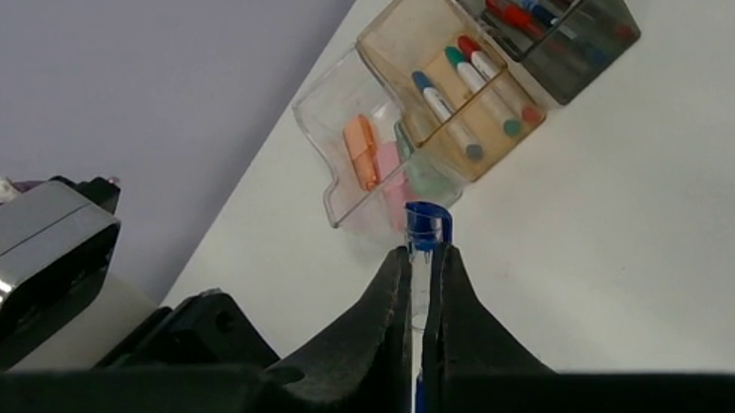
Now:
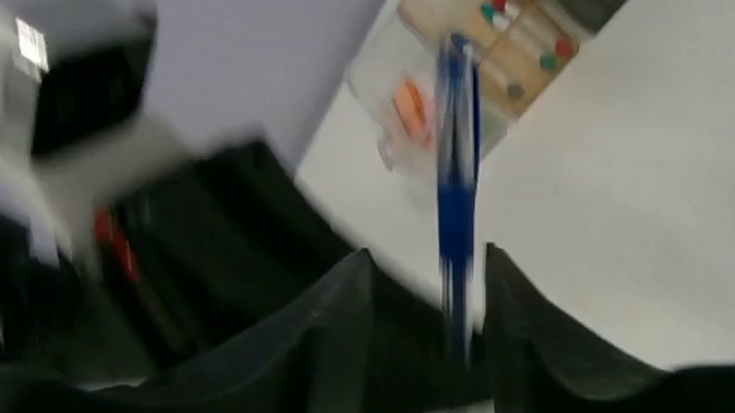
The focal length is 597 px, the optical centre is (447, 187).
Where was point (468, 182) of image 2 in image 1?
moved
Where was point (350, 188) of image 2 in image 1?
[290, 222]
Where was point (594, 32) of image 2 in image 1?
[564, 102]
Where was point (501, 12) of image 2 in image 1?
[467, 61]
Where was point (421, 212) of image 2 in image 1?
[364, 265]
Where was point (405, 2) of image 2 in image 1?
[365, 36]
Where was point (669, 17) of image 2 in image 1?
[643, 100]
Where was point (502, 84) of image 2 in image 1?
[463, 143]
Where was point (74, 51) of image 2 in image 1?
moved
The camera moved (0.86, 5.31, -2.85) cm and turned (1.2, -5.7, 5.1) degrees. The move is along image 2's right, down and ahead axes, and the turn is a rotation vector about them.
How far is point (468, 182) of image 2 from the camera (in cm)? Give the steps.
Match in image 1: it moved, so can't triangulate
Depth ≈ 15.8 cm
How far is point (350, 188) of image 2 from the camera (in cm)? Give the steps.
Match in image 1: (290, 222)
Lens distortion: small
Without the rotation = (290, 222) rotated by (-1.2, 5.7, -5.1) degrees = (356, 245)
Disparity in y = 245 − 188 = 57 px
Pixels from centre = 245 − 187 = 58 px
Depth = (focal length × move down − pixels from centre × move ahead) ÷ disparity = (597 × 5.31 − 58 × (-2.85)) ÷ 57 = (3170.07 − (-165.3)) ÷ 57 = 3335.37 ÷ 57 = 58.5 cm
